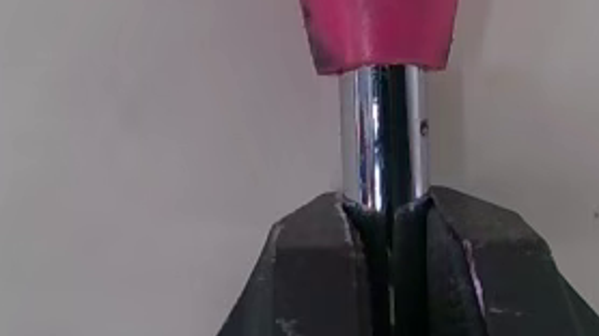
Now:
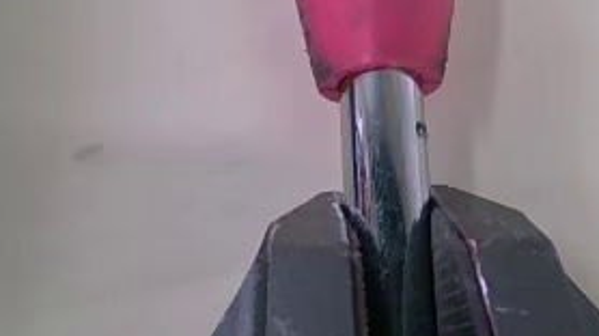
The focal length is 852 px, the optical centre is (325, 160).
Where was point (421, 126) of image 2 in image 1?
moved
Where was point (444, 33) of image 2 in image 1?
moved
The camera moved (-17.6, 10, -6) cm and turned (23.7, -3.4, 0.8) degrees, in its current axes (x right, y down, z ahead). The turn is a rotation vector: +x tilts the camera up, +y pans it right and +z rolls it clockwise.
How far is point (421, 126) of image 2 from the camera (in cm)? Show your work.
In image 1: it moved, so can't triangulate
Depth: about 10.0 cm
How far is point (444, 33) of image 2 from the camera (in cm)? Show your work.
In image 1: it moved, so can't triangulate
Depth: about 10.5 cm
